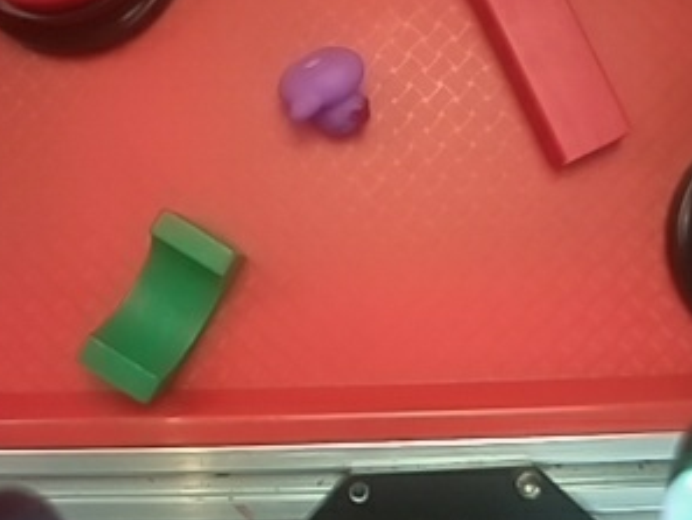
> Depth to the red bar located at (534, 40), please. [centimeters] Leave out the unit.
28
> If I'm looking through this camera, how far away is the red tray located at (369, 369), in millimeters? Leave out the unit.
289
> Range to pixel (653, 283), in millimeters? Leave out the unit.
289
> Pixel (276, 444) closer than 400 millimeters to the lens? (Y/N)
Y
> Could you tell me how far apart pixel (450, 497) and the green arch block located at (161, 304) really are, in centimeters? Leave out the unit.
12
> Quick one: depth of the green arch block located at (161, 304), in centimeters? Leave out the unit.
27
